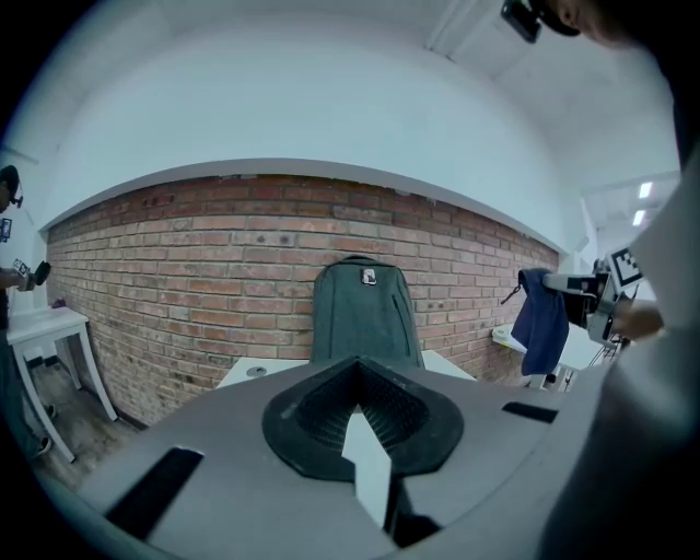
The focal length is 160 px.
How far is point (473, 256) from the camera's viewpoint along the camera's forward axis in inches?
28.02

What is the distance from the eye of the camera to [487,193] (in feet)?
1.816

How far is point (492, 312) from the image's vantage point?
2.488 feet

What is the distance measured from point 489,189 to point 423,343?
76.0 centimetres

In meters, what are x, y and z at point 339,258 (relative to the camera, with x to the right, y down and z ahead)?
(-0.044, -0.068, 0.584)

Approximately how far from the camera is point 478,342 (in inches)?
29.26

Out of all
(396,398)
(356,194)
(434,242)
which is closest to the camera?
(396,398)

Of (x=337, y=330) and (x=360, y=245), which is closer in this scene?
(x=337, y=330)

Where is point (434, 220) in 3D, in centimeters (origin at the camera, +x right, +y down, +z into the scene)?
(36.7, -25.3, 65.9)

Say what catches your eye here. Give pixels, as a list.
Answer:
- cloth [543,316]

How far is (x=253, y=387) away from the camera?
6.4 centimetres

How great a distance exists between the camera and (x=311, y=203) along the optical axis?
1.823 ft

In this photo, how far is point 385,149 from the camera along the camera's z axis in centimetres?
45.1

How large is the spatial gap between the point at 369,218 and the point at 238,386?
618 mm

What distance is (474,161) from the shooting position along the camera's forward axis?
53.1 cm

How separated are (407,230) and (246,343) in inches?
30.01

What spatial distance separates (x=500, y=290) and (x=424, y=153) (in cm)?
85.1

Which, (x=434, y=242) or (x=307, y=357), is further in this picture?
(x=434, y=242)
